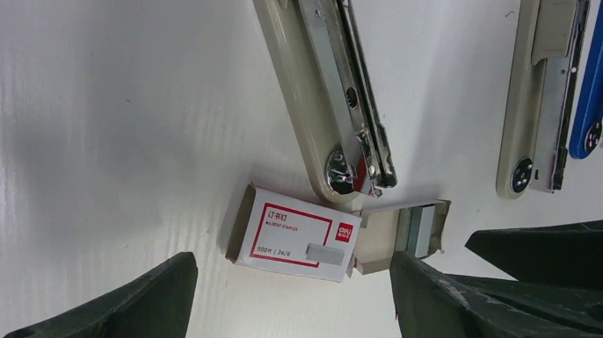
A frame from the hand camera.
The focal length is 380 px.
Q1. aligned with the box @ (293,237) within 0.017 metres?
A1. no

Q2. Going 0.019 metres along the direction the fingers point: short of the box @ (293,237) still?
A2. yes

